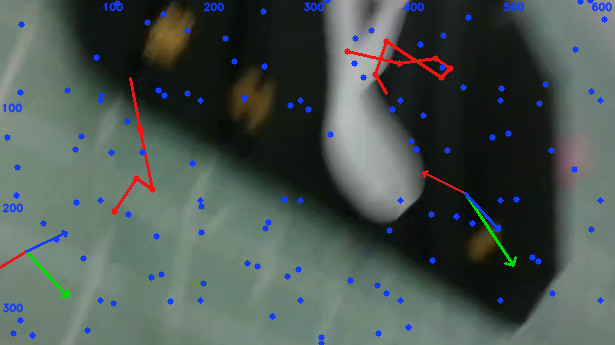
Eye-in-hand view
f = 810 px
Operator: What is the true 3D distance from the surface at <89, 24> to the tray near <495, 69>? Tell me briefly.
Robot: approx 13.9 in
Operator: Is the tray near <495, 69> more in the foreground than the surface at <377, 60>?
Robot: No.
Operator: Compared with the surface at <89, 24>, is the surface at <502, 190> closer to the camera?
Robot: No.
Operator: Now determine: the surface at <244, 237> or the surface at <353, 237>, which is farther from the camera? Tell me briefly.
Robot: Probably the surface at <353, 237>.
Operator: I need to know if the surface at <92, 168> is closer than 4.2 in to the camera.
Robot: No.
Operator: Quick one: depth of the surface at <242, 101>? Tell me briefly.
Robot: Roughly 13.1 in.
